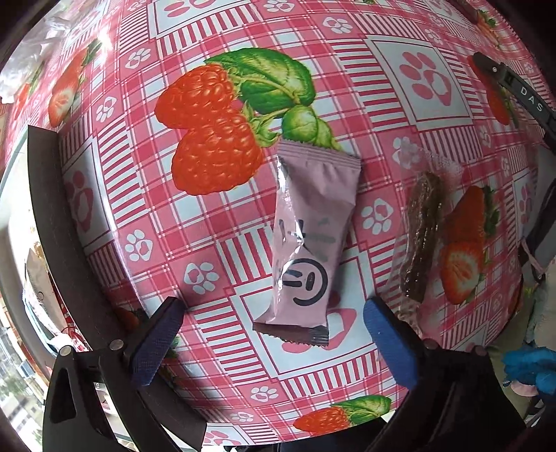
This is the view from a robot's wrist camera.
The spot at [212, 324] is at a depth of 0.104 m.
From the viewpoint of this photo, the spot at [383, 81] is 0.081 m away.
In camera coordinates, the spot at [162, 325] has a depth of 0.080 m.
The distance from the spot at [283, 137] to the spot at [163, 200] is 0.063 m.
